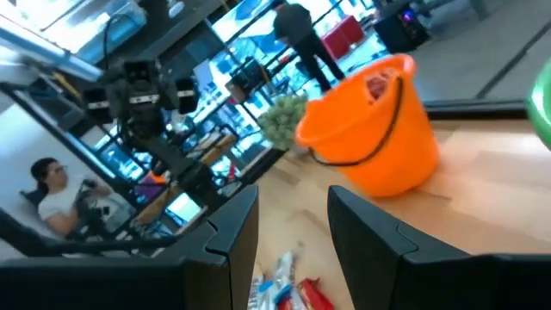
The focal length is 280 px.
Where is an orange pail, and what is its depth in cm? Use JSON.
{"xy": [370, 134], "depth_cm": 29.4}
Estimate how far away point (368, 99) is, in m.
0.418
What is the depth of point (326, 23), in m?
3.788
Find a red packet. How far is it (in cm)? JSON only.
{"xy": [318, 298], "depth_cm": 29.6}
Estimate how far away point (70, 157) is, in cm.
236.0
